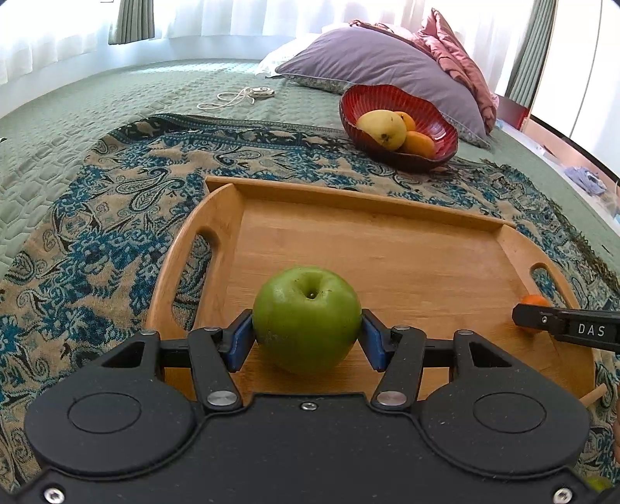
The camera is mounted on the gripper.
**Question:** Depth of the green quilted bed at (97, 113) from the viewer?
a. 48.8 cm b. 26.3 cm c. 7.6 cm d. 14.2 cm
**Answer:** a

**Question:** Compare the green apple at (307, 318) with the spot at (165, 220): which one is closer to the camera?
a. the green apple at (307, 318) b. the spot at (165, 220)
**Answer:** a

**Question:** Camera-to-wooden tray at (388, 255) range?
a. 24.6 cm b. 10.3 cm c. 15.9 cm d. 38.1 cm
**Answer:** a

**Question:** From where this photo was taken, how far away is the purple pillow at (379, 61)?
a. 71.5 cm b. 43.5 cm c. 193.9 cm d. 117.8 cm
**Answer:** a

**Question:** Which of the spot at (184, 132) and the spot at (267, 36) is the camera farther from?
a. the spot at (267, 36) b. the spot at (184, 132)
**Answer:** a

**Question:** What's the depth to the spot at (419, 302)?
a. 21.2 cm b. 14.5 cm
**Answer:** a

